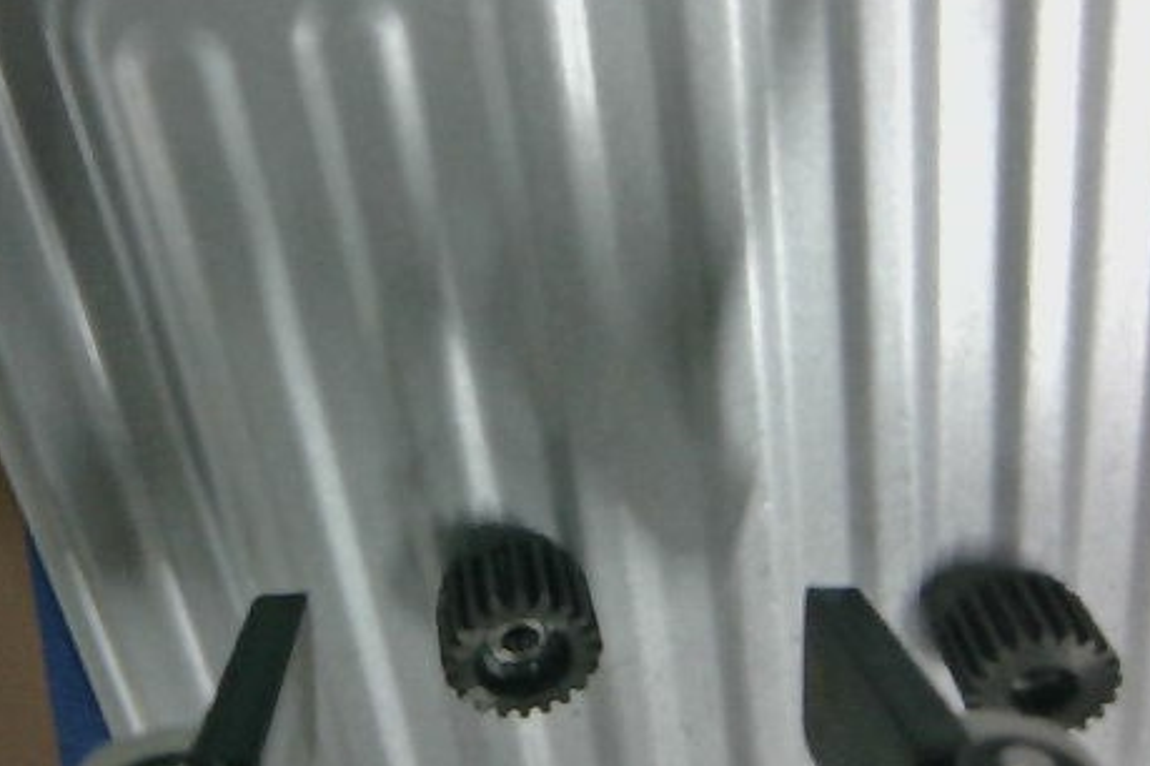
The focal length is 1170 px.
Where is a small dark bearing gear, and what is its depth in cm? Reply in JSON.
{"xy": [517, 624], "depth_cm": 15.4}
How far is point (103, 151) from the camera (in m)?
0.135
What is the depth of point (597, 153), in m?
0.138
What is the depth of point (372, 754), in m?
0.174
